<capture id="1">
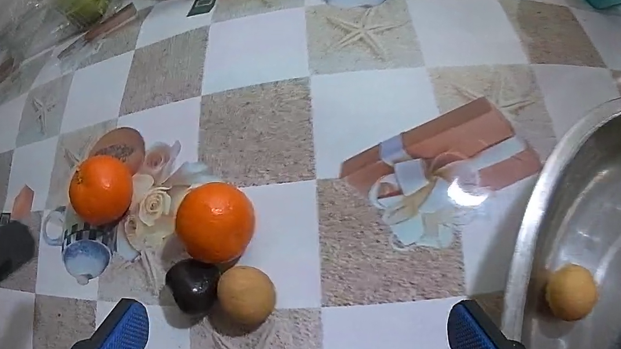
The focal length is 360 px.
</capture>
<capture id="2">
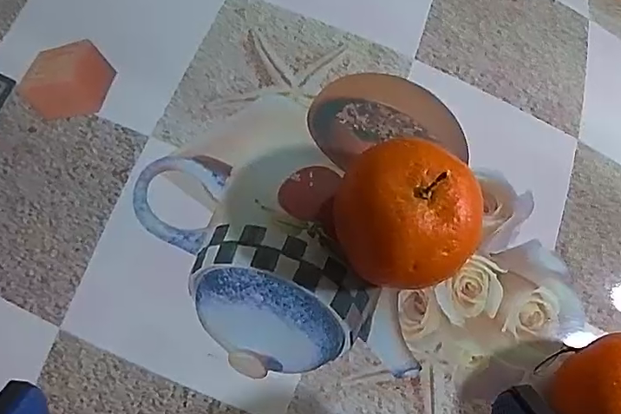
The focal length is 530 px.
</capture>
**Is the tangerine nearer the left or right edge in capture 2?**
Right.

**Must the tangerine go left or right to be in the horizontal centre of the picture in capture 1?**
Right.

